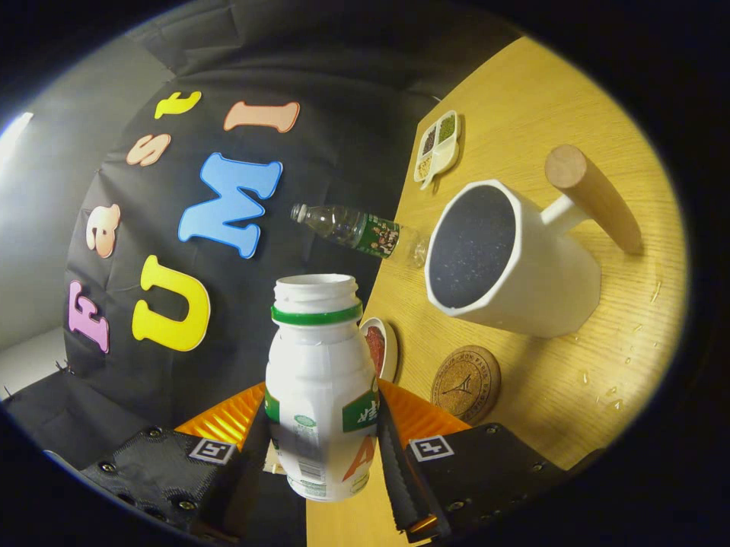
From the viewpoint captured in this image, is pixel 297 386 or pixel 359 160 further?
pixel 359 160

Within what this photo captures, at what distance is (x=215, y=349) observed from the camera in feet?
2.130

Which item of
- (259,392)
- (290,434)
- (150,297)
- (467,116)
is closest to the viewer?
(290,434)

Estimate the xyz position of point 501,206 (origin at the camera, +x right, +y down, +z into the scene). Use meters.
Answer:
(0.063, -0.035, 0.098)

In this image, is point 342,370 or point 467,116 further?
point 467,116

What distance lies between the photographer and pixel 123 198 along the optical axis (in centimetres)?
58.5

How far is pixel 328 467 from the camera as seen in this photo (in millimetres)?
84

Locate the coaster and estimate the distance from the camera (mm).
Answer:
[465,383], 177 mm

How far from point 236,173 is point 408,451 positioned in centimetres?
88.9

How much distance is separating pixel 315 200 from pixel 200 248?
406 millimetres

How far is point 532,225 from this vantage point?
0.083m

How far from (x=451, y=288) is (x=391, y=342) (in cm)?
22.1

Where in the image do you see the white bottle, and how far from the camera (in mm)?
[320, 379], 89 mm

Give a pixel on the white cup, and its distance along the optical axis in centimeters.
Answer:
(518, 265), 8.1 centimeters

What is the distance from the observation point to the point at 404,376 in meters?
0.285

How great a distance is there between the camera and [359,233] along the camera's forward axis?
0.327 meters

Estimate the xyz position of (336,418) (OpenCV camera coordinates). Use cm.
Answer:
(-1.0, 6.9, 8.6)

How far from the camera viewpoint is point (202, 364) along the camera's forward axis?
0.634 m

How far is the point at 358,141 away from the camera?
0.758 meters

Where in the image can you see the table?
[593, 395]

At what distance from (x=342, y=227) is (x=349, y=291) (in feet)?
0.787
